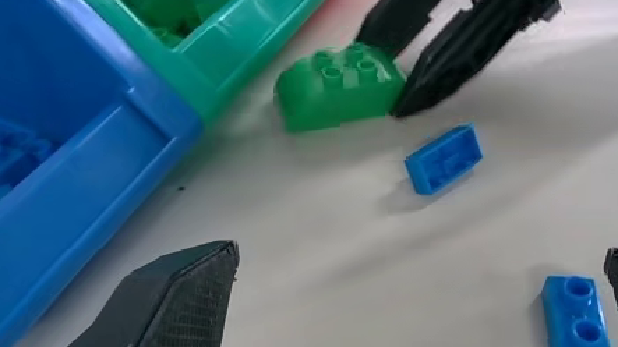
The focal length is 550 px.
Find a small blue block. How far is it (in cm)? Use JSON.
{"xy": [575, 324], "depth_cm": 16.5}
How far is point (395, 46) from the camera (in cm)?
26.8
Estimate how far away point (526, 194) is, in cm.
21.3
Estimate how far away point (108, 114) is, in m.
0.176
